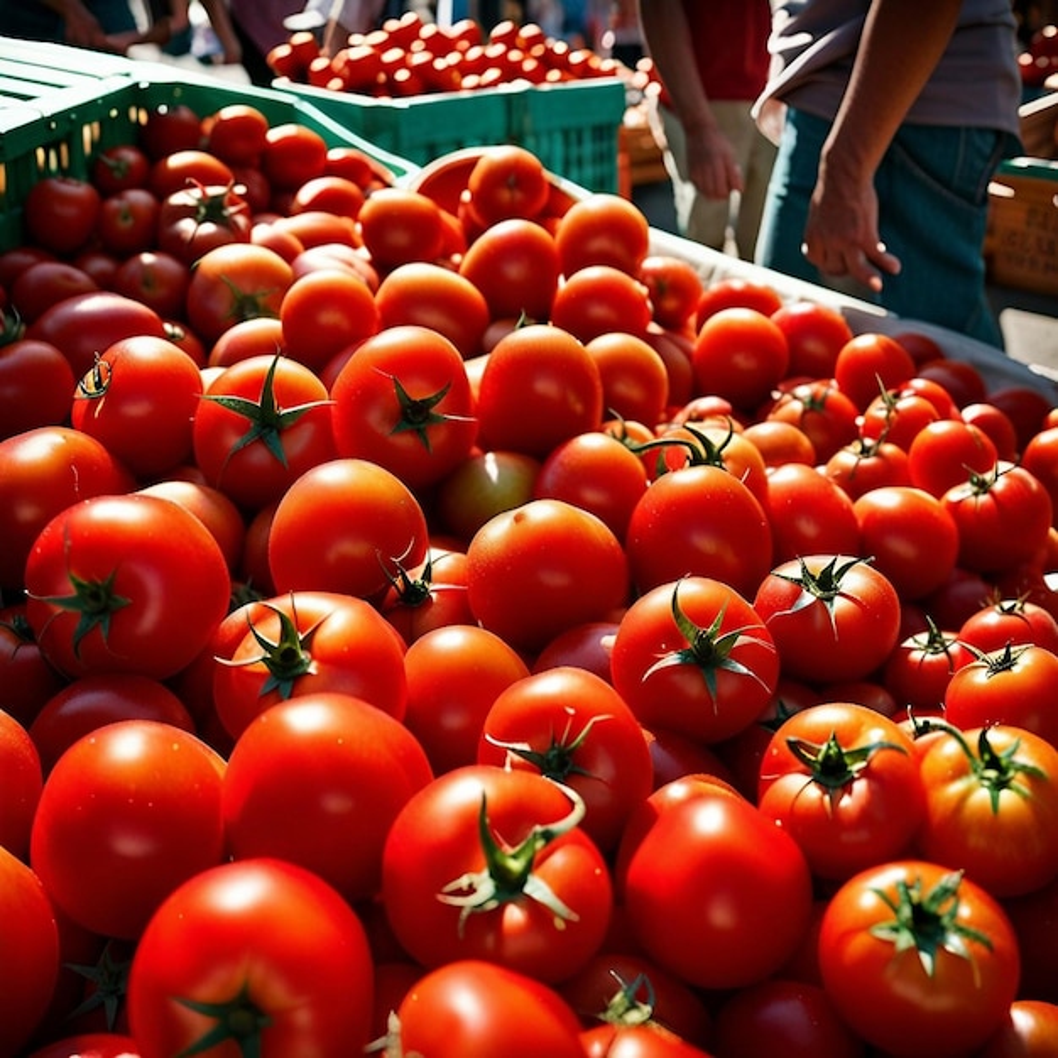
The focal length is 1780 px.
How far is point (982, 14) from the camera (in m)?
2.290
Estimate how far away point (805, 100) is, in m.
2.402
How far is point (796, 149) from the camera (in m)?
2.480
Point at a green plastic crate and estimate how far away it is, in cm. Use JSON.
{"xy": [489, 122], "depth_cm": 309.9}
